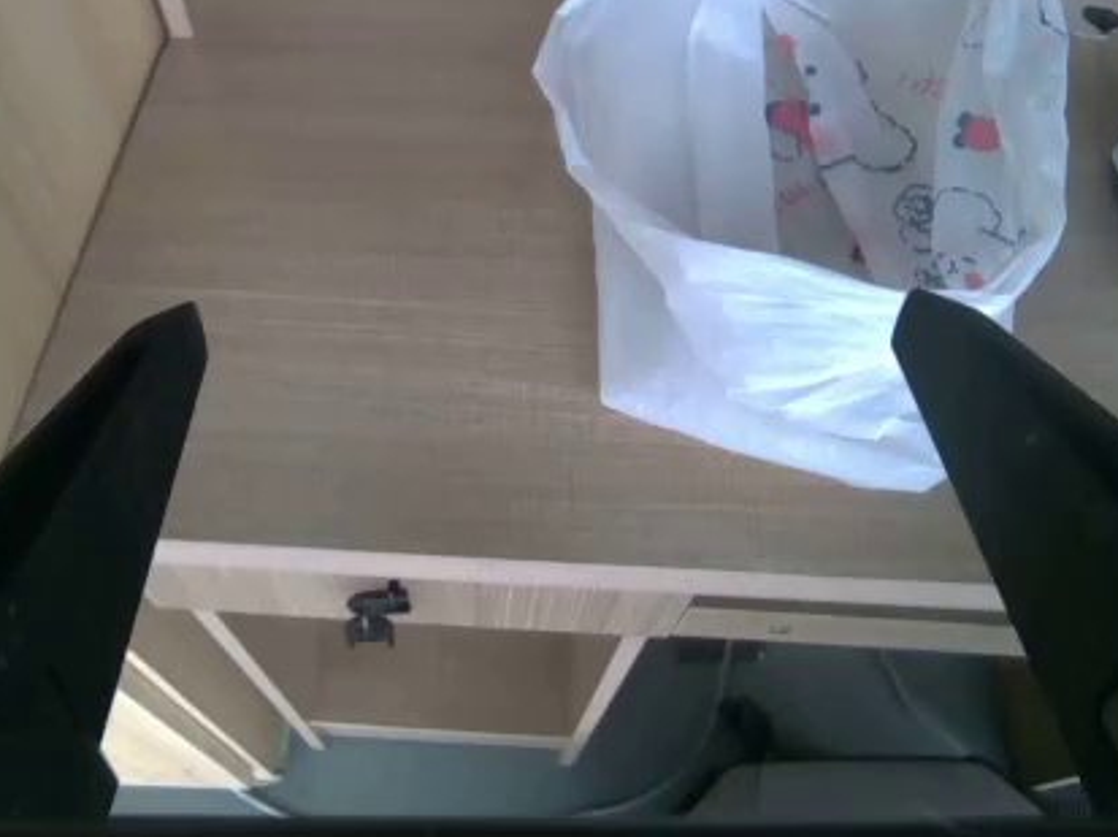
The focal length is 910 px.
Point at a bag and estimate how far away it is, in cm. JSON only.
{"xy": [816, 161], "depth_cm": 46.8}
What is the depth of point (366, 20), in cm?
54.3
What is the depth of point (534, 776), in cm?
93.6
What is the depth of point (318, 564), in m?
0.369
